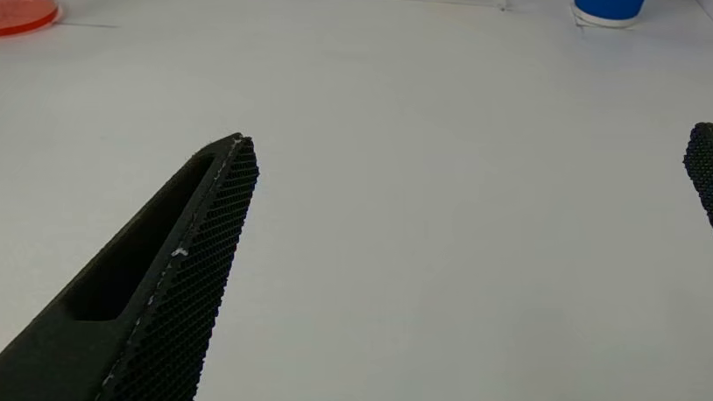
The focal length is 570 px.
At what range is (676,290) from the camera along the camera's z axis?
25.8cm

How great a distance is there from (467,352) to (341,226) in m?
0.094

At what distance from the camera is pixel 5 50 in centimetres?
43.6

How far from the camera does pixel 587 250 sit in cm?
27.9

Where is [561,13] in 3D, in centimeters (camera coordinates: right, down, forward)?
(18.5, -16.9, 48.9)

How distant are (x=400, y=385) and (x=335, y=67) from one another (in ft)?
0.834

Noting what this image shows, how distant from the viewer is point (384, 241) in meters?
0.288

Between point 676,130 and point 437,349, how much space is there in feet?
0.787

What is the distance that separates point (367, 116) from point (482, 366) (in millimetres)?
188

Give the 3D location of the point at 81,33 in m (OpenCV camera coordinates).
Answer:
(-0.209, -0.128, 0.457)

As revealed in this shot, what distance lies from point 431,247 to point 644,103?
0.213 m

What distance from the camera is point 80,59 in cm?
42.7

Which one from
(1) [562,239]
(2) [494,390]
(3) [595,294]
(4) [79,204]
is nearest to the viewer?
(2) [494,390]

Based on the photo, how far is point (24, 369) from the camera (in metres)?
0.078

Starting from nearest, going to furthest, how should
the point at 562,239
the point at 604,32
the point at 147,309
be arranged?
the point at 147,309
the point at 562,239
the point at 604,32

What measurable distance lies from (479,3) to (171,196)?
45.5cm

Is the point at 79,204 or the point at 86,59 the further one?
the point at 86,59

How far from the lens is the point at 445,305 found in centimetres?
25.8

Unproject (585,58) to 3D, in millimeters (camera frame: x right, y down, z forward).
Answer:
(181, -112, 428)

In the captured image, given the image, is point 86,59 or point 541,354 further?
point 86,59

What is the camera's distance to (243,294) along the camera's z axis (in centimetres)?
26.6

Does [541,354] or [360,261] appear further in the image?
[360,261]

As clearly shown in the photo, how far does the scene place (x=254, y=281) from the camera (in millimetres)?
272
